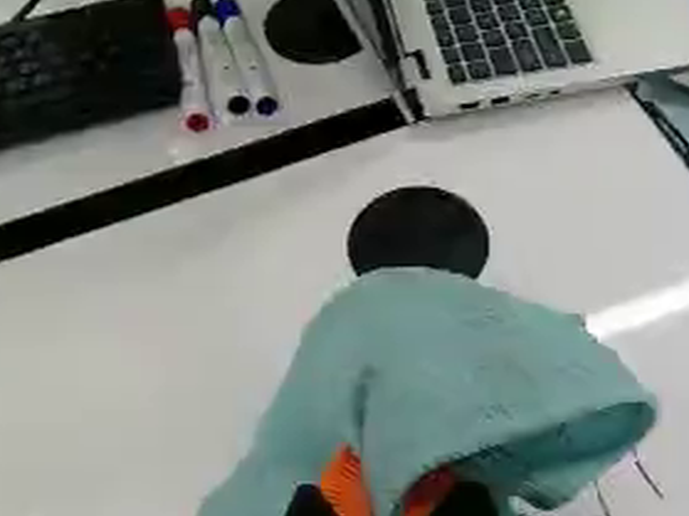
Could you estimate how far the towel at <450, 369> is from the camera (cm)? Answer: About 13.9 cm.
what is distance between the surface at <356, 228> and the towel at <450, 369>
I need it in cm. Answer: About 26.5 cm.
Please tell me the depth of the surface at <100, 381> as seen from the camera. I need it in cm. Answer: About 35.4 cm.
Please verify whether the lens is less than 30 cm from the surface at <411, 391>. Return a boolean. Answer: True
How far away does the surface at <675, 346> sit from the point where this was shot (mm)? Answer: About 329 mm.
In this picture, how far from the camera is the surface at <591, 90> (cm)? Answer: About 44.6 cm.
